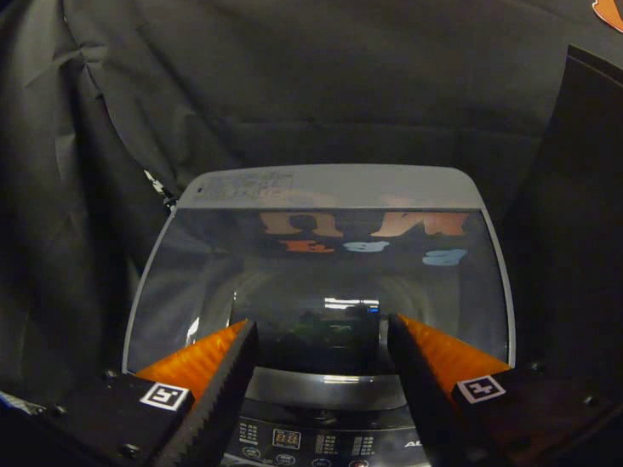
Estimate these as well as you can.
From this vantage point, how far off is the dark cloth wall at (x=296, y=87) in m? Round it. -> ~0.48 m
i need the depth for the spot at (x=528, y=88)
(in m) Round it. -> ~0.34 m
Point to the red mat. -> I can't see the red mat here.
